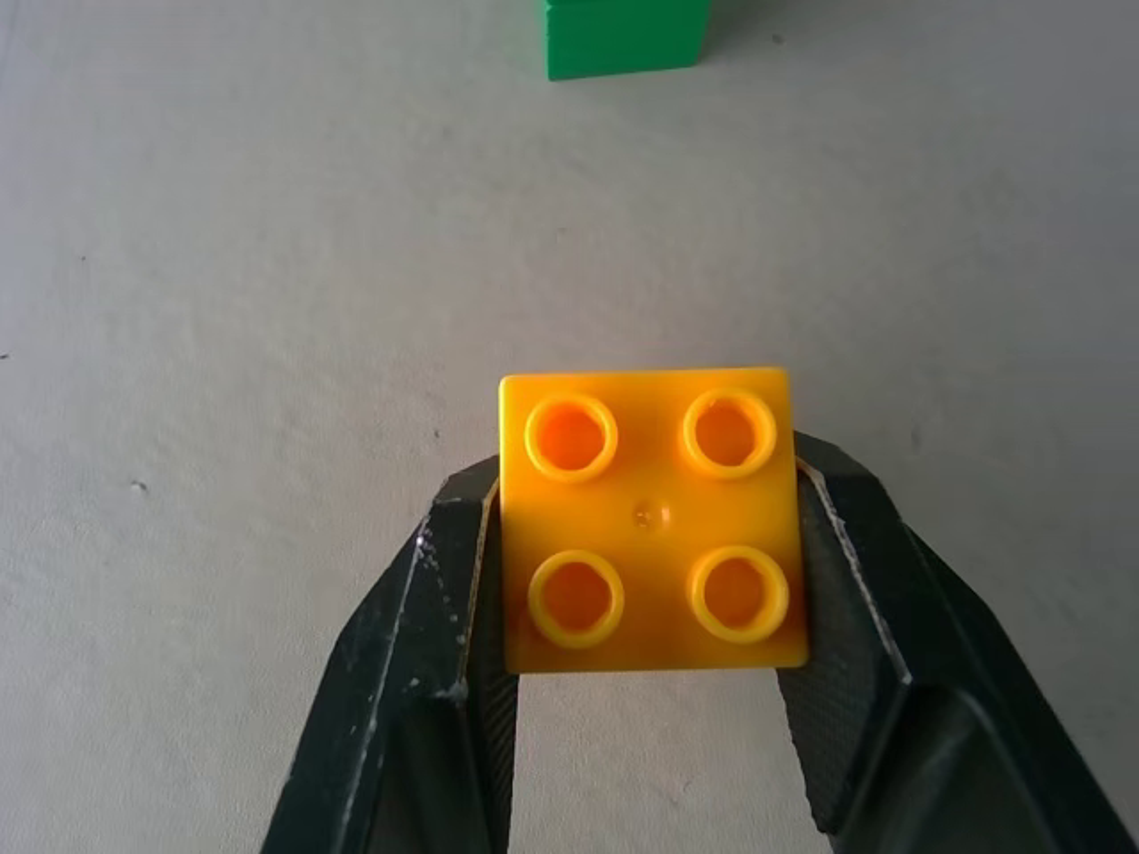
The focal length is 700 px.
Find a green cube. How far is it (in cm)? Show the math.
Location: (595, 36)
Edge pixels: (547, 40), (702, 40)
Apparent span = 702 − 547 = 155 px
True span ≈ 3.1 cm
Depth = focal length × true span ÷ apparent span = 700 × 3.1 ÷ 155 = 14.0 cm
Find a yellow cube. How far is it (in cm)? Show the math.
Location: (654, 559)
Edge pixels: (646, 373), (657, 668)
Apparent span = √((657 − 646)² + (668 − 373)²) = 295 px
True span ≈ 3.3 cm
Depth = focal length × true span ÷ apparent span = 700 × 3.3 ÷ 295 = 7.8 cm
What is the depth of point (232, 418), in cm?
12.6
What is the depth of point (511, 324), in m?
0.130
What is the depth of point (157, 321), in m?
0.130
